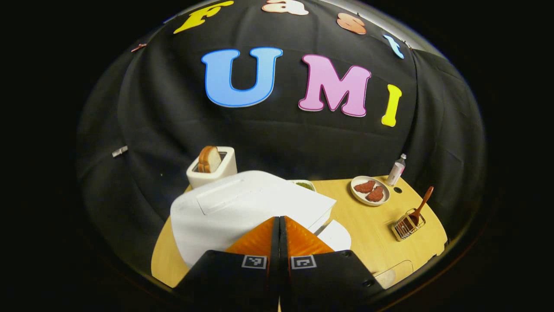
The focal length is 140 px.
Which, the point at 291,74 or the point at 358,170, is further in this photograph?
the point at 358,170

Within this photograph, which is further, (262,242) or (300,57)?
(300,57)

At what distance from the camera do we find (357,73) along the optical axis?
441 mm

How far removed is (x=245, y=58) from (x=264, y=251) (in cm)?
60.8

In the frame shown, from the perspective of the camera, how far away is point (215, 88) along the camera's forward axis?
1.410 ft

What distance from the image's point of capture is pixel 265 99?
485 millimetres

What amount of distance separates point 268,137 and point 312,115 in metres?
0.215

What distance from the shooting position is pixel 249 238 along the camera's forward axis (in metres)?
0.102

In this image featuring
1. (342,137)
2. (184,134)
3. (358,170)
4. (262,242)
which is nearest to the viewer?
(262,242)

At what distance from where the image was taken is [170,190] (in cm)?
61.6

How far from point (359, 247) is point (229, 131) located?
0.671 metres

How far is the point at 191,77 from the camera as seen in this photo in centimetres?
38.3

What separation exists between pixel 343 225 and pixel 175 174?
799 millimetres

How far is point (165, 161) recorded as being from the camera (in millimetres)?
535

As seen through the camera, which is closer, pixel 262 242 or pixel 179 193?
pixel 262 242

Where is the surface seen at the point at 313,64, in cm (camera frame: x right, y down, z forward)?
(14.4, -43.1, 42.3)

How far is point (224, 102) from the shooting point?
467 millimetres

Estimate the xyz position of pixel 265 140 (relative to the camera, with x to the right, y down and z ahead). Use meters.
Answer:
(-0.049, -0.089, 0.570)

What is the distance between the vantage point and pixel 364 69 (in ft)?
1.402

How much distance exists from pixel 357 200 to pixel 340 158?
26.5cm

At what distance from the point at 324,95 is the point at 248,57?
0.357 meters

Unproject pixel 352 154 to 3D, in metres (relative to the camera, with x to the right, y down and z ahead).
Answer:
(0.396, -0.027, 0.658)

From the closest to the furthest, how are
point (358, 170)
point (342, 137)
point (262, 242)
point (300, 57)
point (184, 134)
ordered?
1. point (262, 242)
2. point (300, 57)
3. point (184, 134)
4. point (342, 137)
5. point (358, 170)
